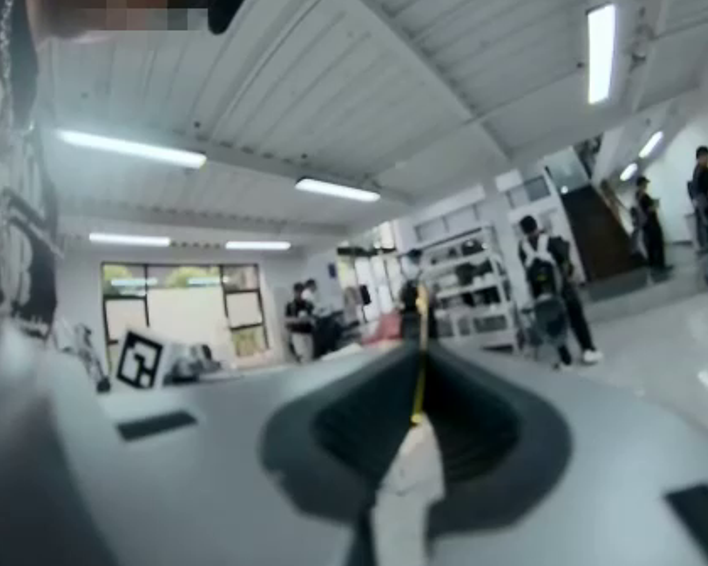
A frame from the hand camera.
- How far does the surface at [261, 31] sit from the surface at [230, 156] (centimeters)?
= 142.2
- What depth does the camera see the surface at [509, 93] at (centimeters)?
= 178.3
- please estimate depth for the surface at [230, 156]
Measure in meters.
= 2.402
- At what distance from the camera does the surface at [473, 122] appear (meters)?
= 1.975
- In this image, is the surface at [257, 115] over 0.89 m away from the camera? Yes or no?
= yes
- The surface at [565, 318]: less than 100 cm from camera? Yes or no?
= no
